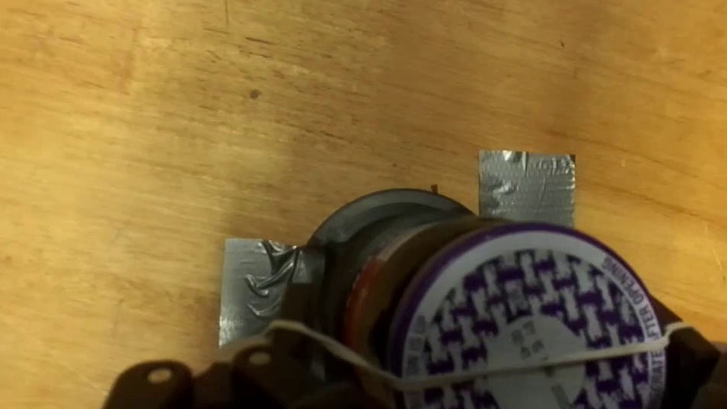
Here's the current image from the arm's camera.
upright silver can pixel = not in frame
depth to point (282, 181) = 24.9 centimetres
dist point (546, 237) to point (689, 200) = 19.6 centimetres
